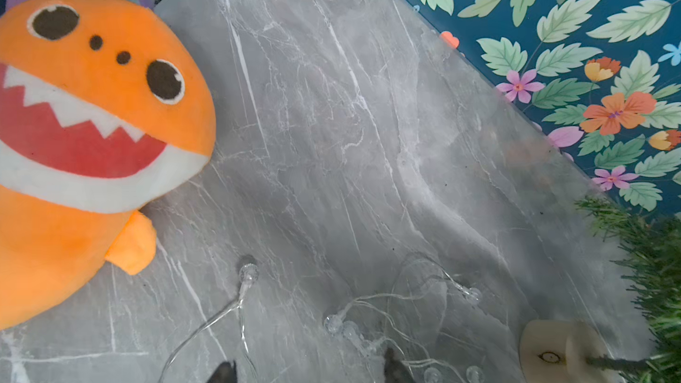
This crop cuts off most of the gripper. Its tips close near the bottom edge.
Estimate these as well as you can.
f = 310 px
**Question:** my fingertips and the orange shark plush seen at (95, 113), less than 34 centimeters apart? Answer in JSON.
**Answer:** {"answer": true}

